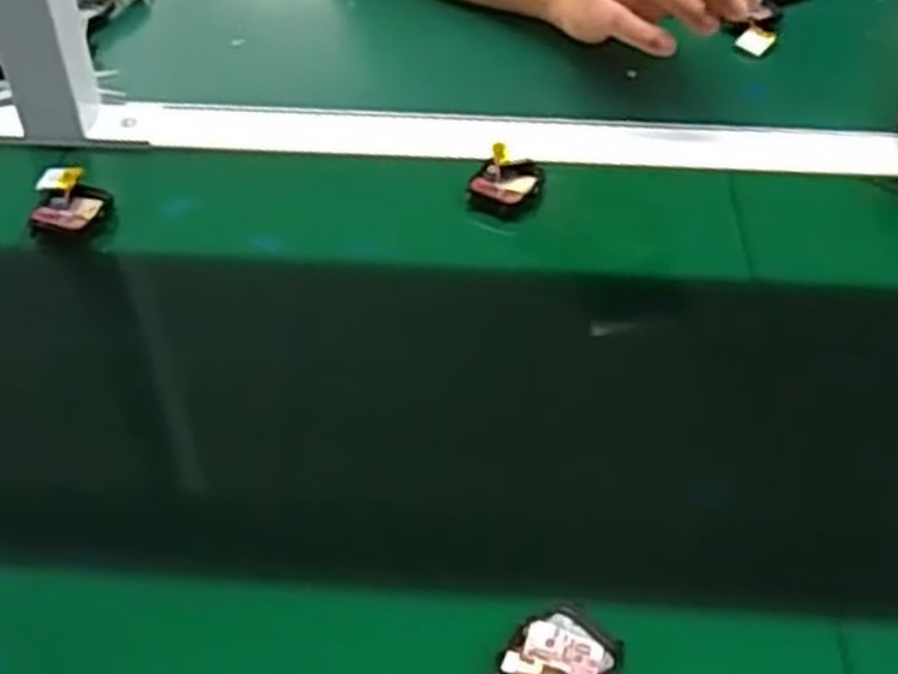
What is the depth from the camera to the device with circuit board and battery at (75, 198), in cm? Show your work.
Opposite edges: (33, 207), (113, 207)
Real span across the view ~ 4.6 cm
Span in pixels = 113 - 33 = 80 px
Focal length ~ 1040 px
Depth = focal length * real span / span in pixels = 1040 * 4.6 / 80 = 59.8 cm
